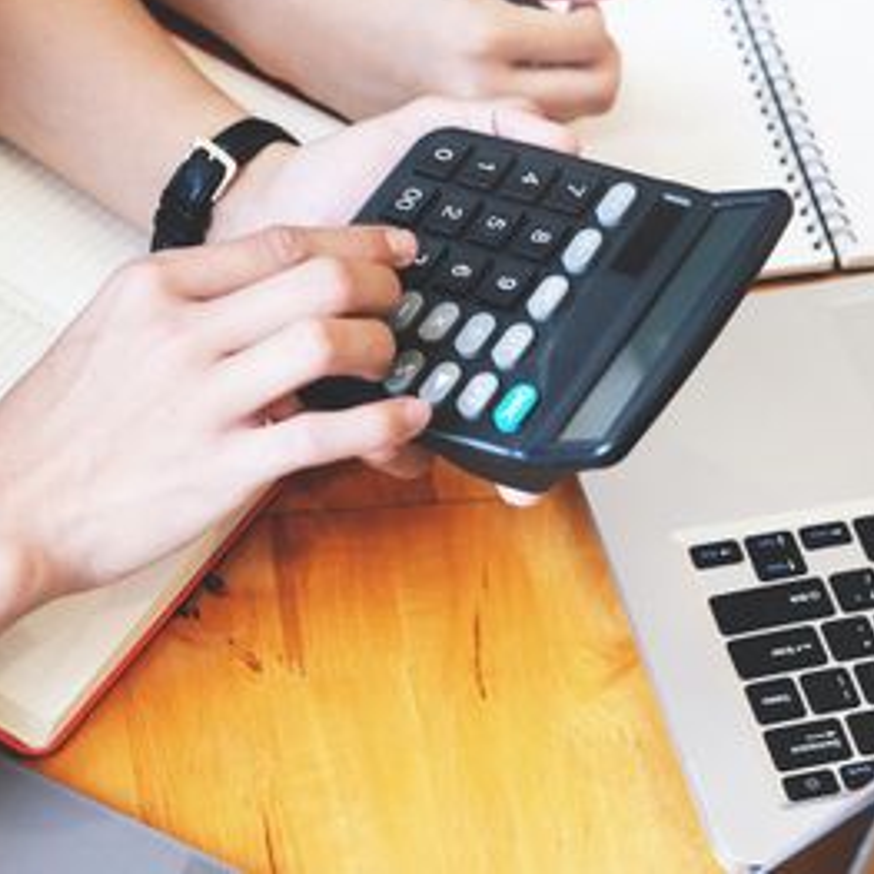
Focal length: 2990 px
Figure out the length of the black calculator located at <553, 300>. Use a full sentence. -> The physical length of the black calculator located at <553, 300> comes to roughly 17.9 cm.
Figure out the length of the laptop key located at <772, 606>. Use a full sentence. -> The physical length of the laptop key located at <772, 606> comes to roughly 4.2 cm.
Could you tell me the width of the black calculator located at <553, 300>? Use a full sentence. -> The real width of the black calculator located at <553, 300> is roughly 12.1 cm.
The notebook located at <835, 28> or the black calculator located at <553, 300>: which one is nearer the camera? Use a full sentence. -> Between the notebook located at <835, 28> and the black calculator located at <553, 300>, the lens is nearest to the black calculator.
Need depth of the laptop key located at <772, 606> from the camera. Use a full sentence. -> In camera coordinates, the laptop key located at <772, 606> has a depth of 109.5 cm.
